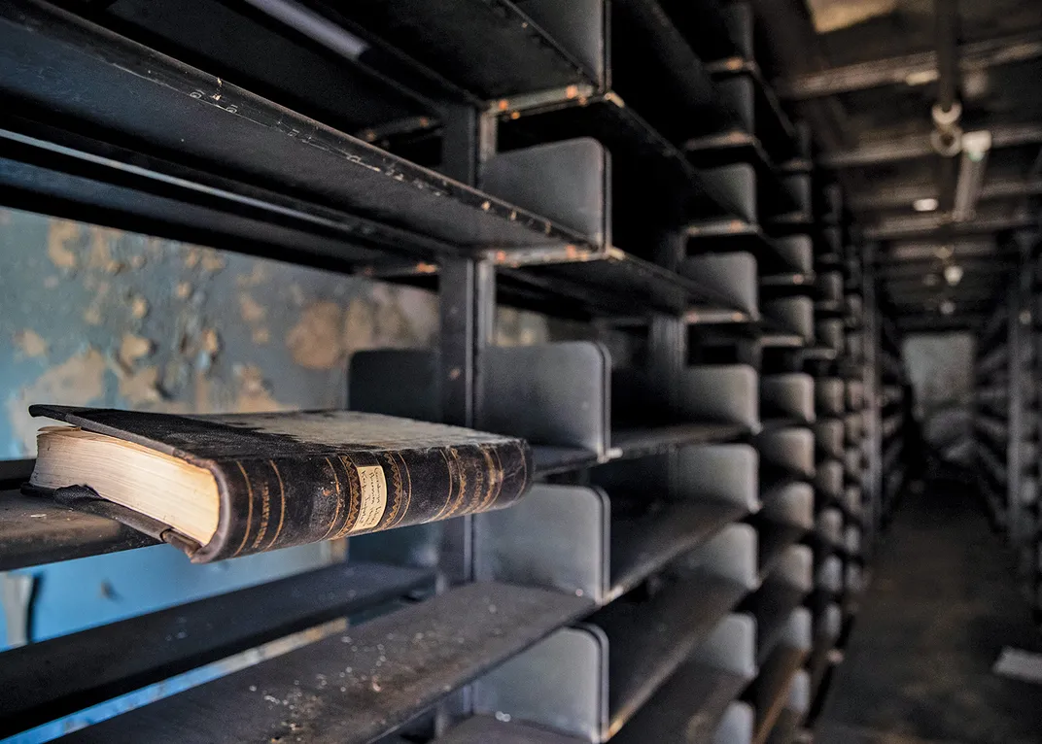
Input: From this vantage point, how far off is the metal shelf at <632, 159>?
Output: 178 centimeters, roughly.
